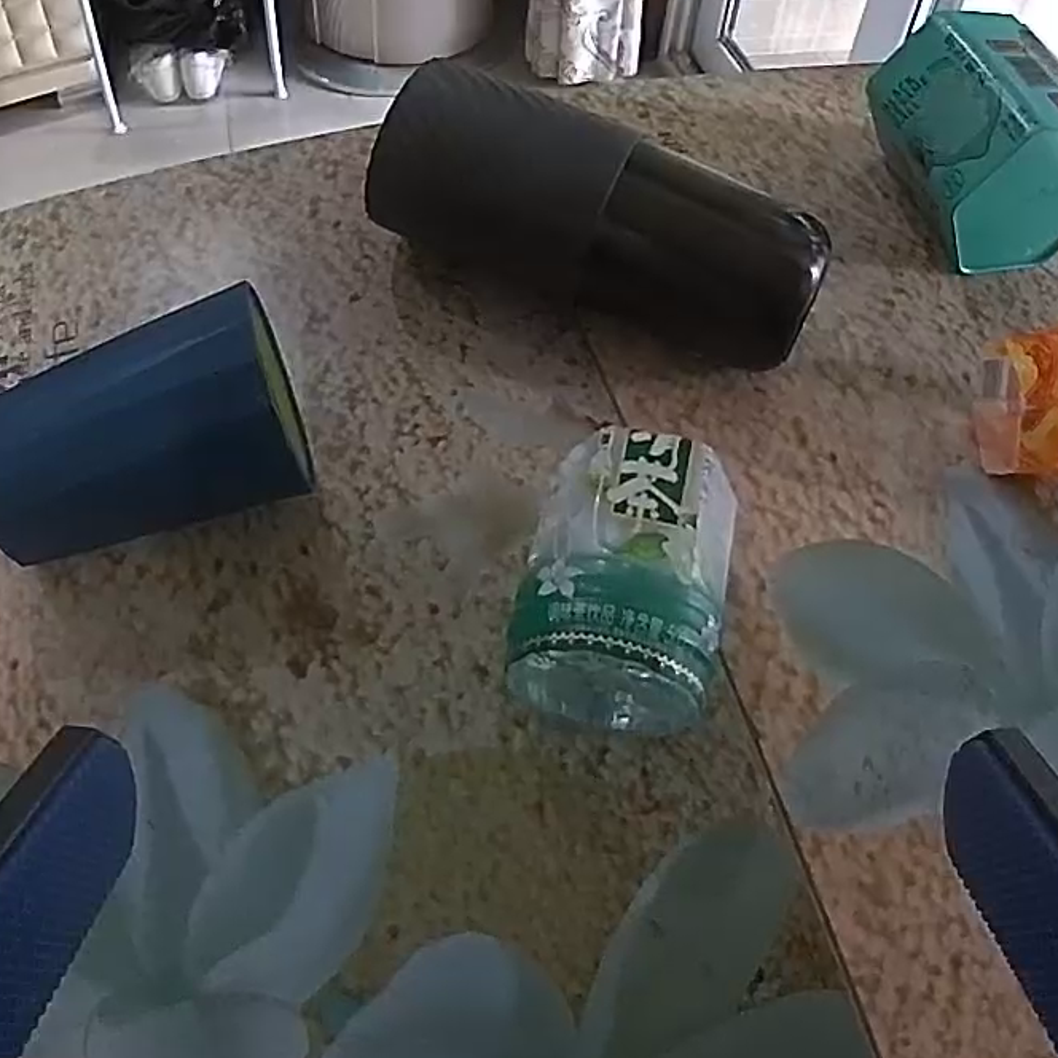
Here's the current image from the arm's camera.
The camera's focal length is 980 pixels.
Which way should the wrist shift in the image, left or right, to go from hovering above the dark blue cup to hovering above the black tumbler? right
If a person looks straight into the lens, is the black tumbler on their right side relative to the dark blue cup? no
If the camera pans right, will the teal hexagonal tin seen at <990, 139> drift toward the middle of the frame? yes
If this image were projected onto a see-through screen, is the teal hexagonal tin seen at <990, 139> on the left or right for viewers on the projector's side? right
